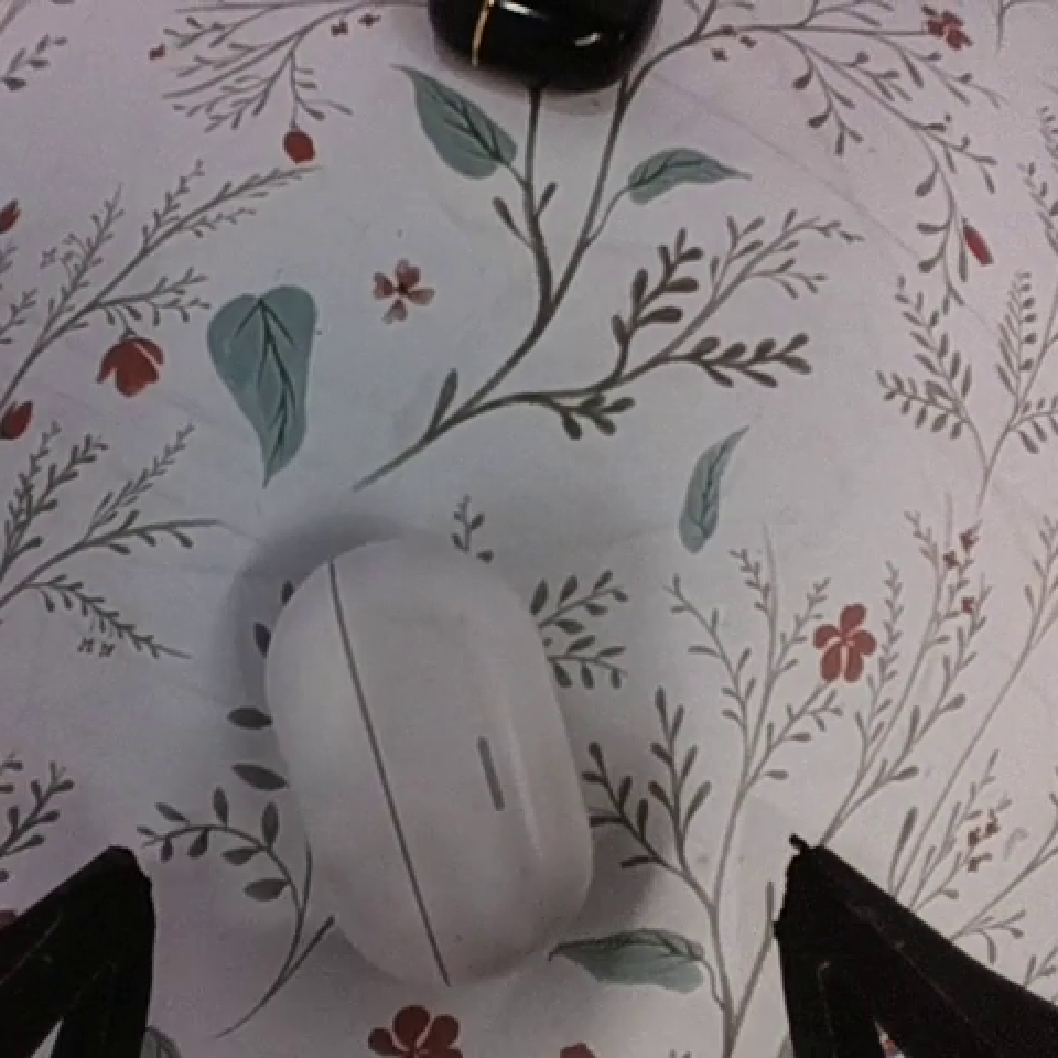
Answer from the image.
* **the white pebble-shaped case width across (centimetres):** 4
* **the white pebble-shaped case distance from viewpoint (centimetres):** 9
